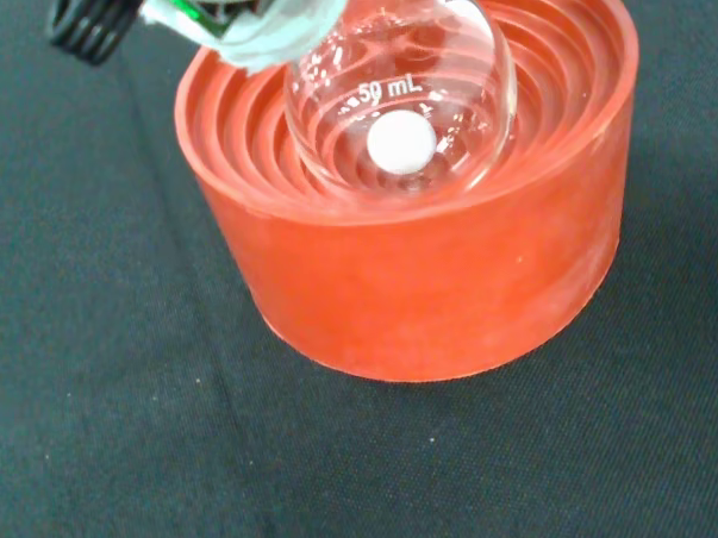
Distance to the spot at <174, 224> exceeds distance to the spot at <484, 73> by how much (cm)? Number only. 6.0
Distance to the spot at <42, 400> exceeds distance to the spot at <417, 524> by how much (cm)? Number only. 3.4
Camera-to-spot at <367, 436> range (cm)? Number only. 15.2
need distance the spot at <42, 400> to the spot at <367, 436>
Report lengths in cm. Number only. 7.9
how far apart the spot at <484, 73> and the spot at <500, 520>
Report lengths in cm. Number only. 8.6
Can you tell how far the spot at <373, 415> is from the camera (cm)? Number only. 15.5
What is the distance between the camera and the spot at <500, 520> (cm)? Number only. 13.7
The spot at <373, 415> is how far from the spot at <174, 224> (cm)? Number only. 8.5
